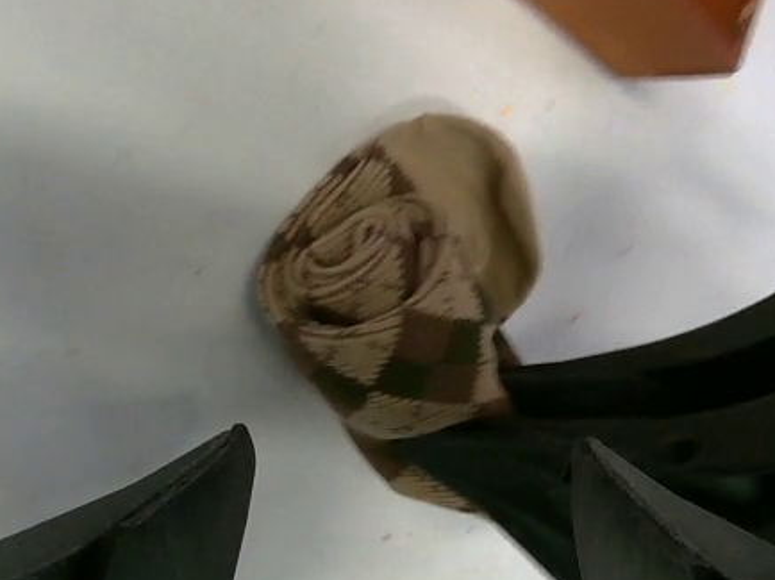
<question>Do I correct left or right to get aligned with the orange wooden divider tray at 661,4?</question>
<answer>Right, no doubt.</answer>
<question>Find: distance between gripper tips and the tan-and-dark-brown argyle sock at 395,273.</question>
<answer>The gap is 4.4cm.</answer>
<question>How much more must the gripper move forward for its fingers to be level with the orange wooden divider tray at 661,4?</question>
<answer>Around 13.3cm to go.</answer>
